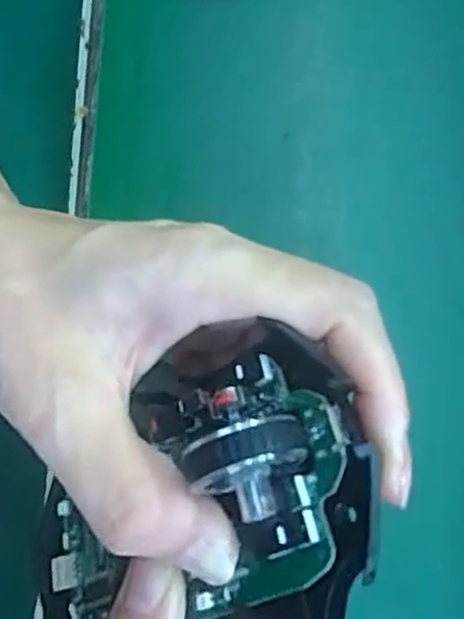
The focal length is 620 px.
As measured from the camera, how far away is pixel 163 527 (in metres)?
0.14

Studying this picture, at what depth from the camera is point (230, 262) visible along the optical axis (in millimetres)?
148

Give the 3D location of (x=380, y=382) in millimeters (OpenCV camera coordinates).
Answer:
(33, 14, 146)

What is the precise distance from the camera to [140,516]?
14.2cm

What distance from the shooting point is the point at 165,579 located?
0.17 meters

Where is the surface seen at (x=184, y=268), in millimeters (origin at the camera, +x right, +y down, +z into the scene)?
(-11, -11, 148)

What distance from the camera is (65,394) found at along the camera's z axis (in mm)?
148

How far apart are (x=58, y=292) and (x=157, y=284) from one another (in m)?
0.03

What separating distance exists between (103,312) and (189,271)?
0.02 metres

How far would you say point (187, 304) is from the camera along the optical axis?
149 mm

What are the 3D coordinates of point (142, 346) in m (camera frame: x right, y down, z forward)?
(-0.021, 0.007, 0.155)

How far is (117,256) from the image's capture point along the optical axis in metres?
0.15

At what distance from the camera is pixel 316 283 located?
14.7 cm

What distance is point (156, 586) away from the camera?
0.17 meters
